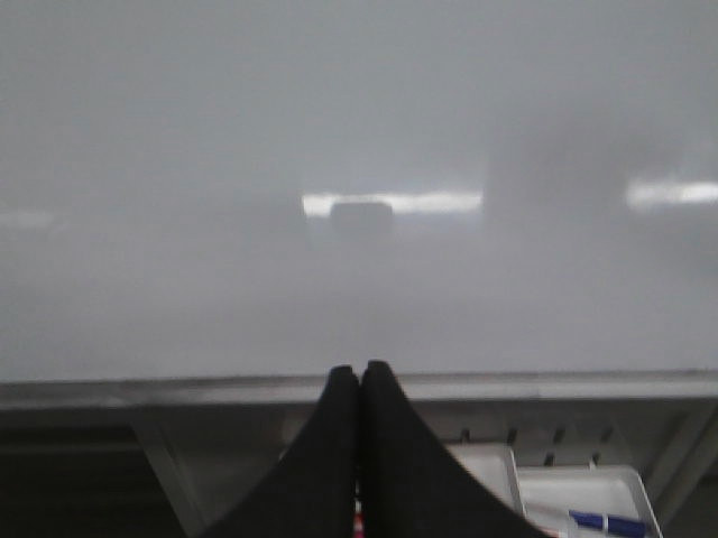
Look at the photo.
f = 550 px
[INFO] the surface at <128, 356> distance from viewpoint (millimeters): 362
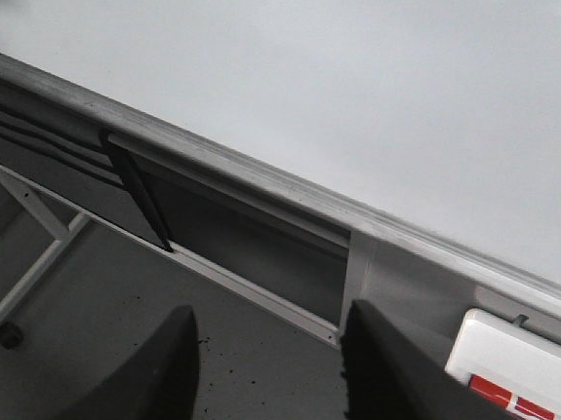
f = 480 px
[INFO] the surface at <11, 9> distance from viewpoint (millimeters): 394
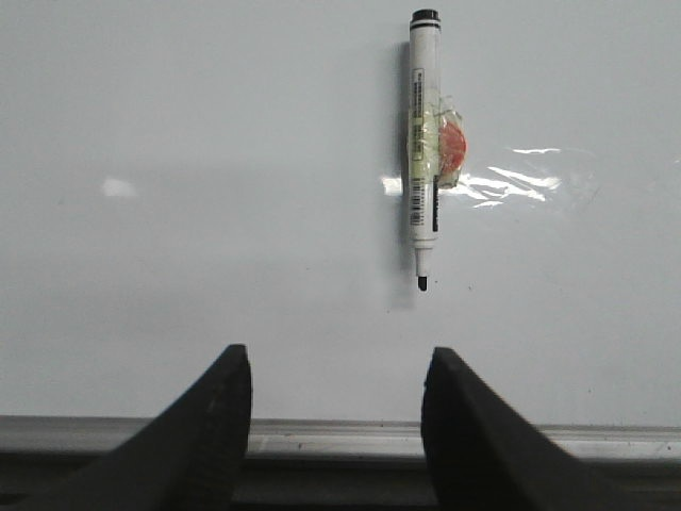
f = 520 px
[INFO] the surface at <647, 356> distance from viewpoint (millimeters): 288
